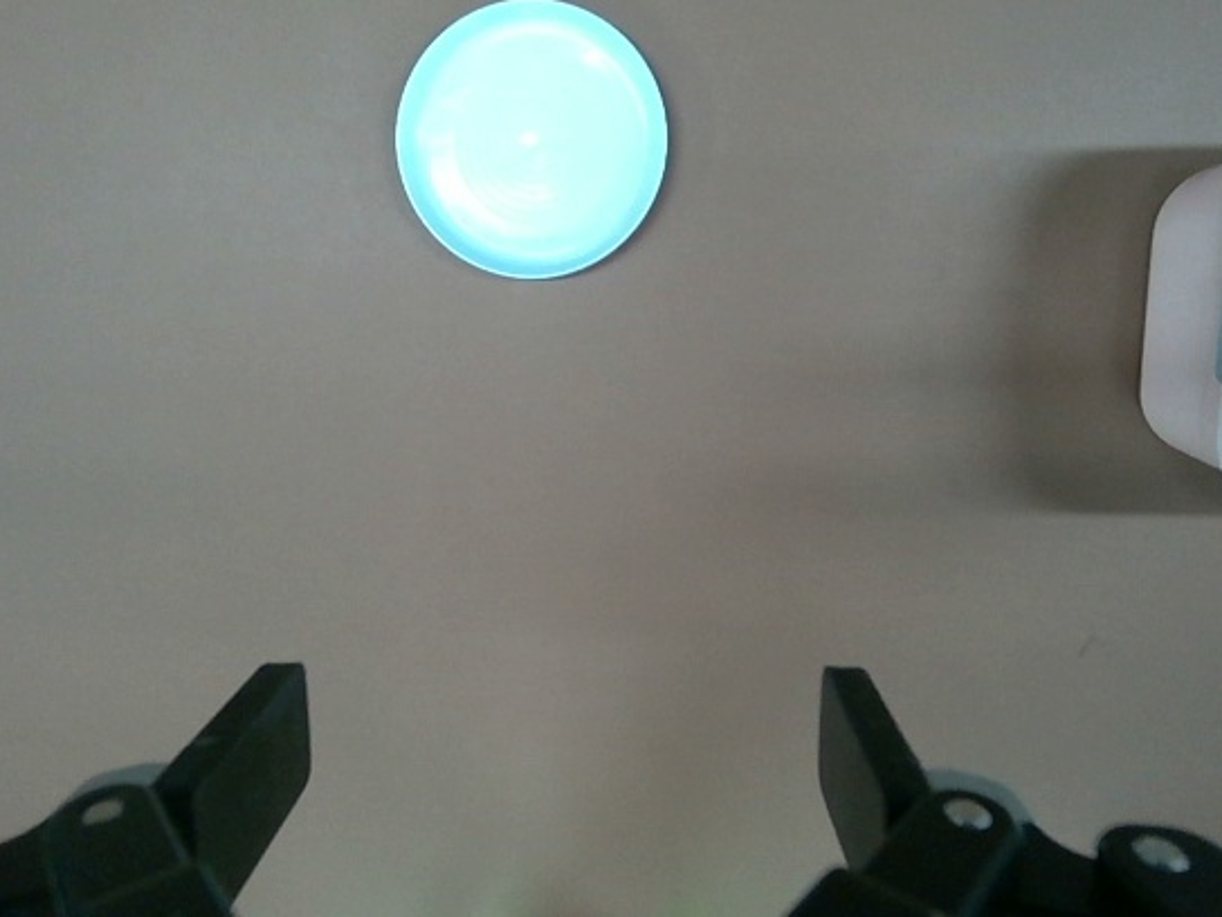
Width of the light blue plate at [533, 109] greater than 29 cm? No
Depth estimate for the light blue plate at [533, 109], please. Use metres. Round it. 0.59 m
